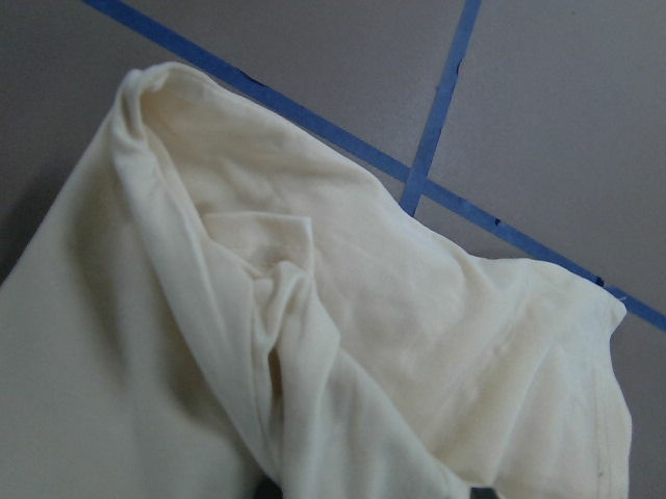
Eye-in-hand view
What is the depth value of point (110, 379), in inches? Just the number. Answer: 6.7
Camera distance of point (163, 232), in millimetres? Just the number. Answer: 166
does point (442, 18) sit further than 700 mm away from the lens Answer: no
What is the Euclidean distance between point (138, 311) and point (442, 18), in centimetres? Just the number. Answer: 24.0
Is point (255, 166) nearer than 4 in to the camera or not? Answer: no
